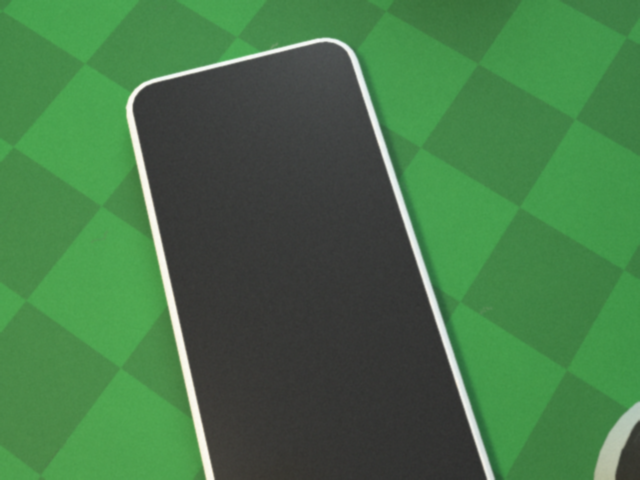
- distance camera point (158,363)
Answer in m.
= 0.208
- At what distance from the camera does point (63,434) appear in m?
= 0.203
- Give the depth of point (48,382) relative to the camera. Answer in m.
= 0.207
